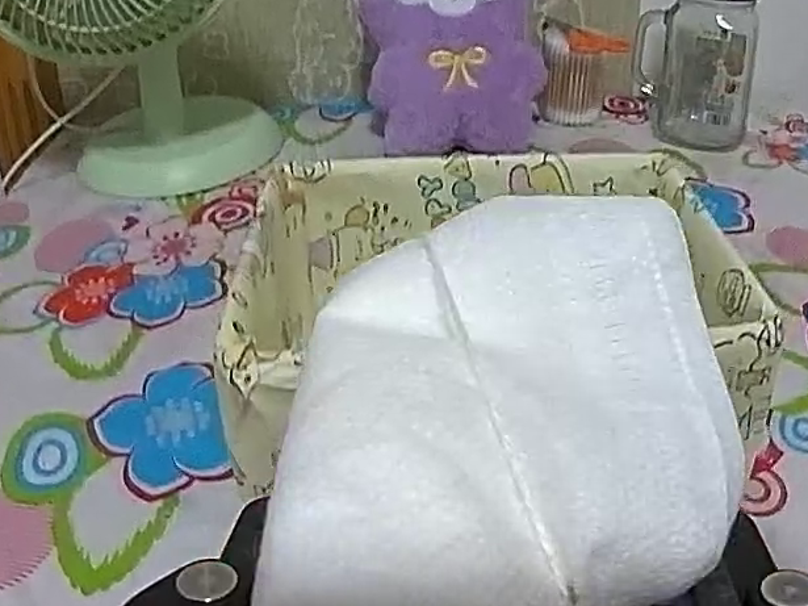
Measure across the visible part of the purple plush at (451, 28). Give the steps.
Actual span ~ 12.8 cm
Edge pixels: (370, 37), (531, 20)
Span in pixels = sqrt((531 - 370)**2 + (37 - 20)**2) = 162 px
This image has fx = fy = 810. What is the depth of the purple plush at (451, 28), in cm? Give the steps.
Distance = focal length * actual span / span in pixels = 810 * 12.8 / 162 = 64.0 cm
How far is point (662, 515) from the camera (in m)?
0.078
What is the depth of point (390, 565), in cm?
6.9
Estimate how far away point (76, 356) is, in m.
0.395
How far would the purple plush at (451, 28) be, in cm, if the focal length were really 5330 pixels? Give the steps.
Distance = focal length * actual span / span in pixels = 5330 * 12.8 / 162 = 421.1 cm
